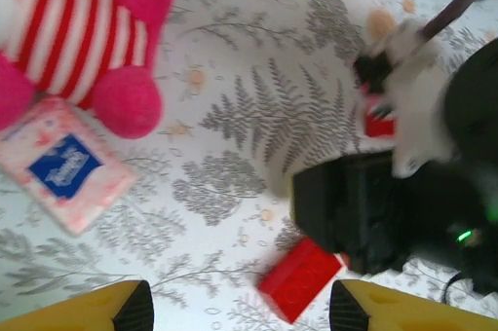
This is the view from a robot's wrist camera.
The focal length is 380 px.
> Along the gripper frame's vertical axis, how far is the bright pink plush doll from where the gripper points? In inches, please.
up 1.5
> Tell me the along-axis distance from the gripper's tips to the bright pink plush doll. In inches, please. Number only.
5.4
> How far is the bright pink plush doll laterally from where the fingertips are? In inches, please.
left 3.3
